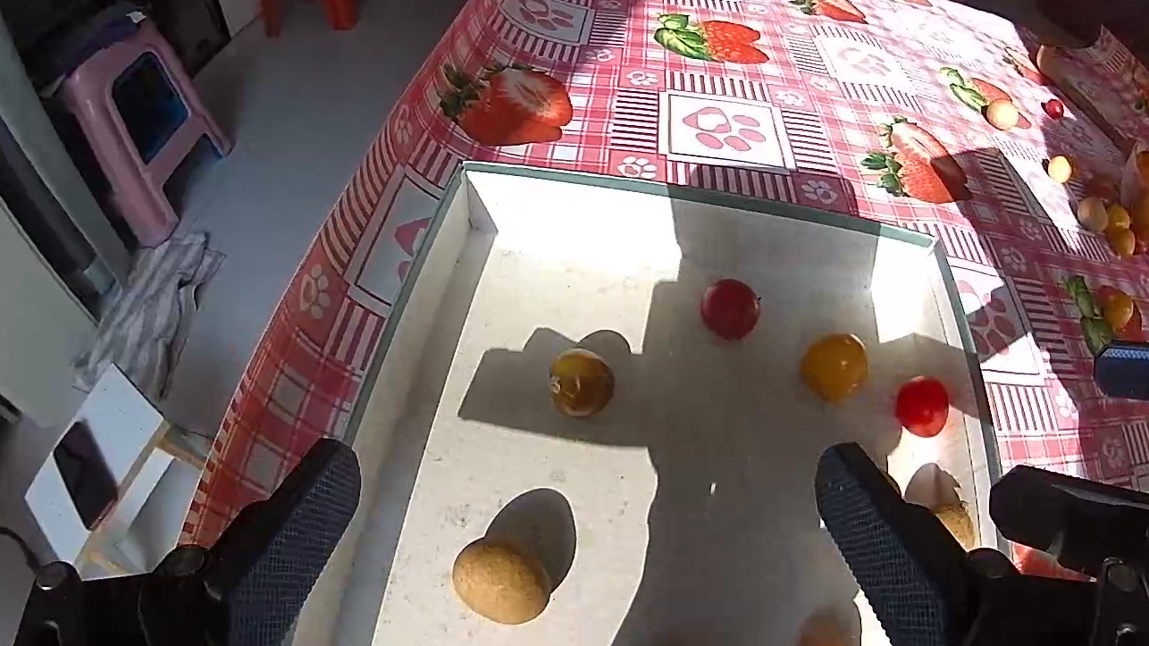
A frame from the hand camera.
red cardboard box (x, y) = not in this picture
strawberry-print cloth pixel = (724, 41)
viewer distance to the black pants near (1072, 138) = not in the image
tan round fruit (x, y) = (502, 582)
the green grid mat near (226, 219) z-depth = not in view
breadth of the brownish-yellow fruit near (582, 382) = 2.1 centimeters
